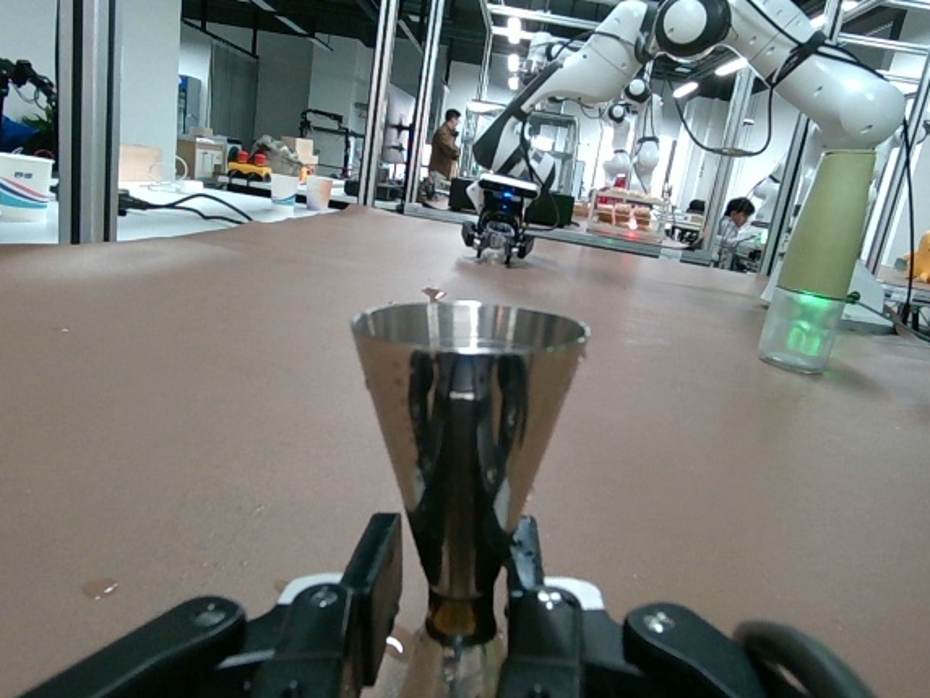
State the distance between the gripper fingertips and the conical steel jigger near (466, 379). 0.082 m
